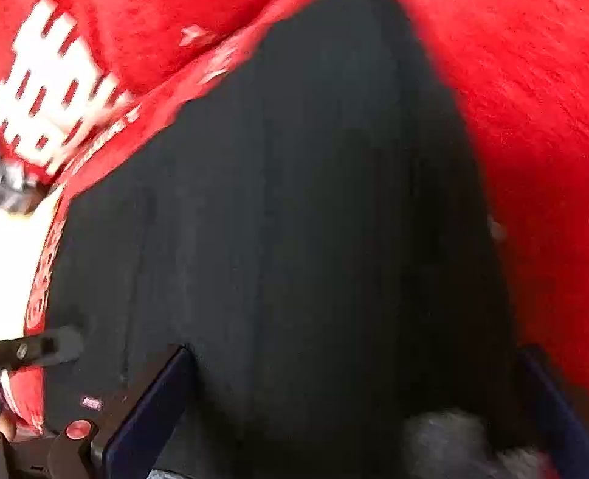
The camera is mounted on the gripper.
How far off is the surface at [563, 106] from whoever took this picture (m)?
0.115
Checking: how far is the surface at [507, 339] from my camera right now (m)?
0.099
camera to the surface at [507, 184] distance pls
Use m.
0.120
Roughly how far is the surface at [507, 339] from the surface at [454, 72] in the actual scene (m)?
0.129
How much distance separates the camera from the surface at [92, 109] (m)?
0.568
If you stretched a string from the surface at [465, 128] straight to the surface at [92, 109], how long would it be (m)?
0.636
